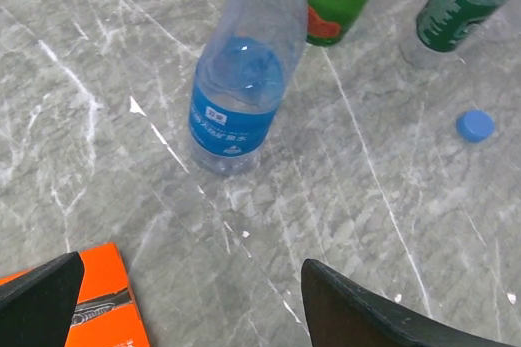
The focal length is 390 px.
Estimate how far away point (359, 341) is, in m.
0.098
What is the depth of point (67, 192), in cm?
34.2
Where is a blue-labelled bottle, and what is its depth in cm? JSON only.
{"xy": [245, 66], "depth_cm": 22.6}
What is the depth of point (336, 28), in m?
0.396
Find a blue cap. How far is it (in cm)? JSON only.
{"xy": [474, 125], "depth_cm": 39.1}
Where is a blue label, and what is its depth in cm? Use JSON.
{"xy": [228, 133], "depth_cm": 28.5}
